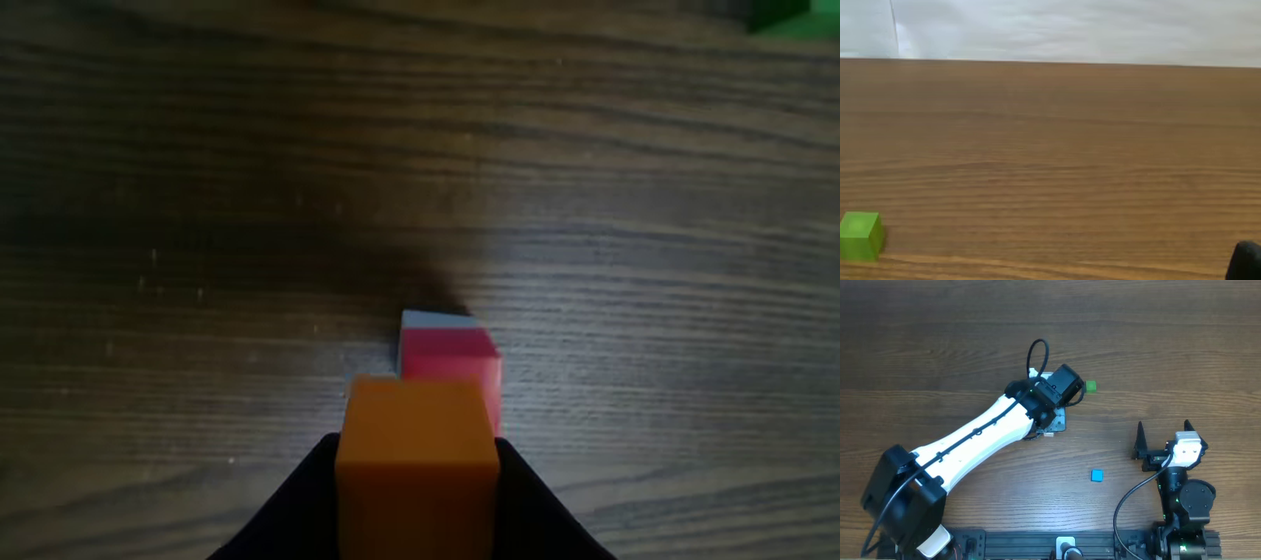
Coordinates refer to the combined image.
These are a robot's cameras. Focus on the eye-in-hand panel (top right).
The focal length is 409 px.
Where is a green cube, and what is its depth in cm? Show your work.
Location: (859, 235)
Edges: (859, 212), (859, 260)
Apparent size = 260 - 212 = 48 px
Actual size: about 3.6 cm
Distance from the camera = focal length * actual size / apparent size = 409 * 3.6 / 48 = 30.7 cm
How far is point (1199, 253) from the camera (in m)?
0.319
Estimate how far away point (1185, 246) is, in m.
0.324
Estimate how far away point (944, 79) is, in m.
0.586
